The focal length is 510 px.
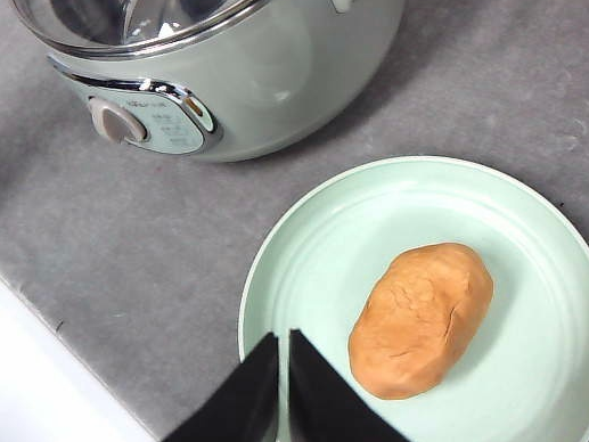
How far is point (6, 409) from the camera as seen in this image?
37.0 centimetres

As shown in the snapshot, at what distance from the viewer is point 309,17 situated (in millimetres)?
278

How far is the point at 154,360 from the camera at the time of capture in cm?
35.0

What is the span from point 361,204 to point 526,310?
114 mm

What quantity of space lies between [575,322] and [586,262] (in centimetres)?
3.2

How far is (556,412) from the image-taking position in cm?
26.2

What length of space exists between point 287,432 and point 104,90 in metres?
0.224

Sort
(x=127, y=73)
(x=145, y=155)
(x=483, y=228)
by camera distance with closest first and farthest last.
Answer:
(x=127, y=73), (x=483, y=228), (x=145, y=155)

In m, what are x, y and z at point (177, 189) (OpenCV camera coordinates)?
(-0.091, -0.024, 0.399)

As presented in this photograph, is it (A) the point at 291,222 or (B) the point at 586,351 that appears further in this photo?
(A) the point at 291,222

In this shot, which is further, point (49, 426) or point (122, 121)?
point (49, 426)

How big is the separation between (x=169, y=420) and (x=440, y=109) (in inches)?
10.83

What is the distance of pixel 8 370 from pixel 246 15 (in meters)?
0.312

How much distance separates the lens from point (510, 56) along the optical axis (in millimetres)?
357

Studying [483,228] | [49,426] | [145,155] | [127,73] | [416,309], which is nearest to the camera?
[416,309]

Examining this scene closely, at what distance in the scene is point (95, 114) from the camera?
319 mm

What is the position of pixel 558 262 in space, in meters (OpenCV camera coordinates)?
(0.144, 0.023, 0.286)

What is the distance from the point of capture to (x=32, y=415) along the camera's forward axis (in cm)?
36.2

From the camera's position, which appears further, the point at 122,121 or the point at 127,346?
the point at 127,346

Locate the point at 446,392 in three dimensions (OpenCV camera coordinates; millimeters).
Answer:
(83, 94, 286)

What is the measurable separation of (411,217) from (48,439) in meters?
0.288

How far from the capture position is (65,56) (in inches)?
11.78

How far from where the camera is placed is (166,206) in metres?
0.396
